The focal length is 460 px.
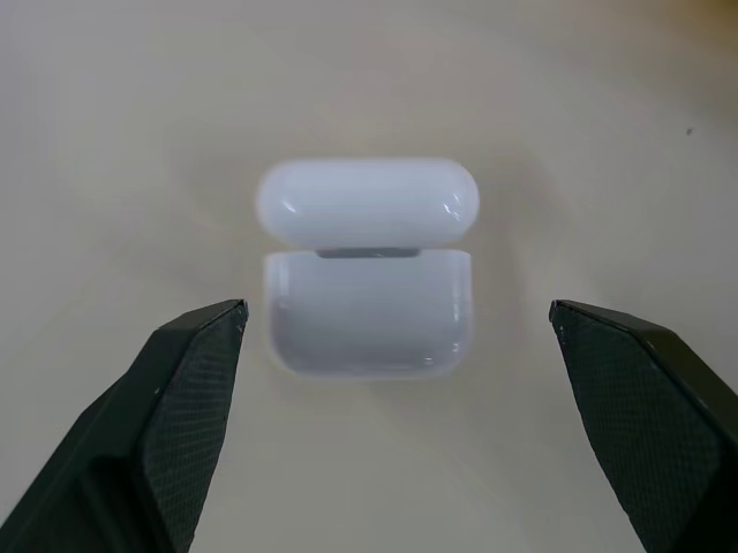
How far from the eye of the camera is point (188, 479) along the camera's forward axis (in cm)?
6.7

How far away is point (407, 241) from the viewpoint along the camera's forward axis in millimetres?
93

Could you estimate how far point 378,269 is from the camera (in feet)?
0.33

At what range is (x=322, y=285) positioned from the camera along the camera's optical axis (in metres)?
0.10

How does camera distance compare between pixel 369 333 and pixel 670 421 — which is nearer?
pixel 670 421

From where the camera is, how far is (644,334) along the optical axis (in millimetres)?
73

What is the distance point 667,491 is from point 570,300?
0.05 meters

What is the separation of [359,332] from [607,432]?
50mm

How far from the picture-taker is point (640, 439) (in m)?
0.07

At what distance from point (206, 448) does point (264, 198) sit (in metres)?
0.05

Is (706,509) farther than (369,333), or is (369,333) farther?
(369,333)

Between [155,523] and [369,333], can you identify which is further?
[369,333]

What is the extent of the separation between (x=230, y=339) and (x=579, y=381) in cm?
6.8

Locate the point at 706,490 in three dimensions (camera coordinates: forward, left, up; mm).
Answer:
(58, -44, -27)

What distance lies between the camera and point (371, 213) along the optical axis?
90mm

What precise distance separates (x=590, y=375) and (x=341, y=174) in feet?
0.20

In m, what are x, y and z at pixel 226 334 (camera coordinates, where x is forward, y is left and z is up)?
(0.086, 0.027, -0.011)

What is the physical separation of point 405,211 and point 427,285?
1.9cm

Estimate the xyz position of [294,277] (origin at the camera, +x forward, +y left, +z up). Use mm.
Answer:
(100, 16, 0)

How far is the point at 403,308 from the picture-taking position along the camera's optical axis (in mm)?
99

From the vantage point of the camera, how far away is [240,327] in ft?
0.31
